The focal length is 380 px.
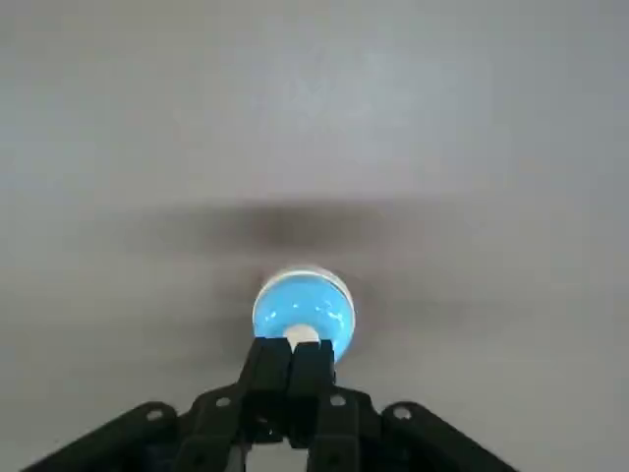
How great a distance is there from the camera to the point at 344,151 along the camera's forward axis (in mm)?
220

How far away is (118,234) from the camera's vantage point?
0.23m

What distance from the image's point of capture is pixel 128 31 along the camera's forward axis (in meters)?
0.21

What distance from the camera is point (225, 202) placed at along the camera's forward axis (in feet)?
0.75

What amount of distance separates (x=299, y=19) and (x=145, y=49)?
88 mm

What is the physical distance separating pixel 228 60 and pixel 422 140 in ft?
0.39

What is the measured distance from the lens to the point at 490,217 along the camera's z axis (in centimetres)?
22.6

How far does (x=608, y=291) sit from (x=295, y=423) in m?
0.22

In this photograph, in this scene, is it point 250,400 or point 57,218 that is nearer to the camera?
point 250,400

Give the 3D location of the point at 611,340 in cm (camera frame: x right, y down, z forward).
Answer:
(18.6, 6.4, 23.8)

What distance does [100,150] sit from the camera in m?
0.22

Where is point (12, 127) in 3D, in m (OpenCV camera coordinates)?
(-0.180, -0.067, 0.222)

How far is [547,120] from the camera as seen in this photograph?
21.4cm

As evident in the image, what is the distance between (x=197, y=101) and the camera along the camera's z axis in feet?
0.71

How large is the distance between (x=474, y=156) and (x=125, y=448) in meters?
0.21

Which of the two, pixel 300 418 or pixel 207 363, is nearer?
pixel 300 418

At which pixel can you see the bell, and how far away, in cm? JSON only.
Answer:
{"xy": [304, 312], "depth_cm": 20.6}

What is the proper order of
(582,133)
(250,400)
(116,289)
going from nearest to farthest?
(250,400), (582,133), (116,289)
